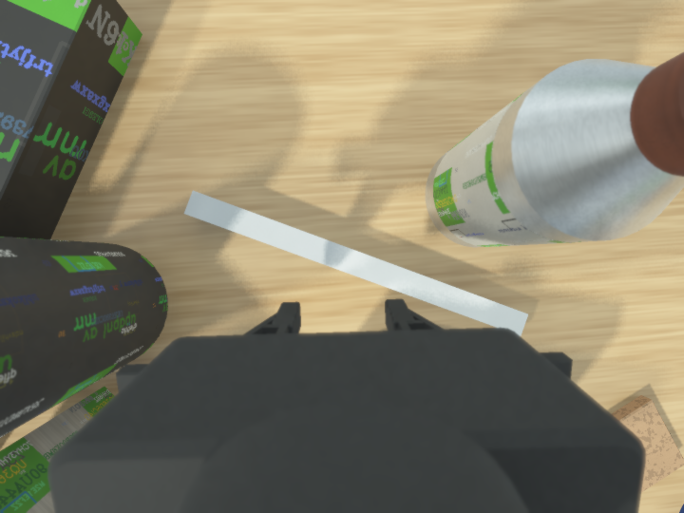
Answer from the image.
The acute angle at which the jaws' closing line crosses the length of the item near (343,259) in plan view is 22 deg.
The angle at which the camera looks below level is 86 deg.
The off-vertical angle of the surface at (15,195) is 0 deg.
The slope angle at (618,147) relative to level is 58 deg.
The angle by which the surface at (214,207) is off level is 0 deg.
